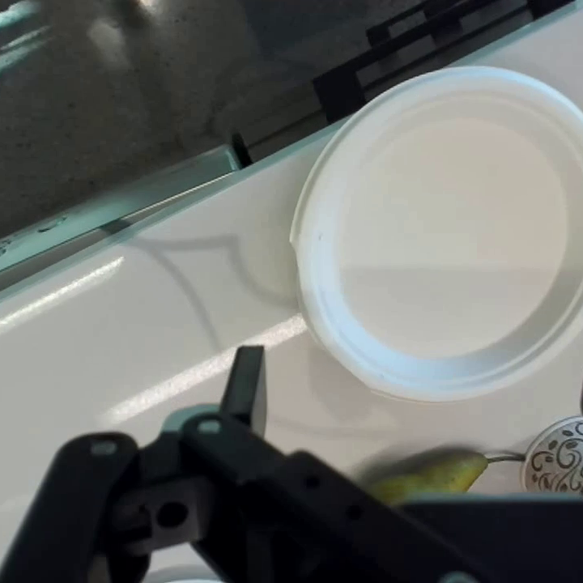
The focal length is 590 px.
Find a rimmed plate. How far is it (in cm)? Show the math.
Pixel: (455, 244)
Edges: (338, 361), (575, 106)
Apparent size = √((575 - 338)² + (361 - 106)²) = 348 px
Actual size ≈ 21.7 cm
Distance = focal length · actual size / apparent size = 590 · 21.7 / 348 = 36.8 cm
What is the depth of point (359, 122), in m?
0.354
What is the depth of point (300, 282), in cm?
38.3
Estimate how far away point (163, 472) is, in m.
0.112
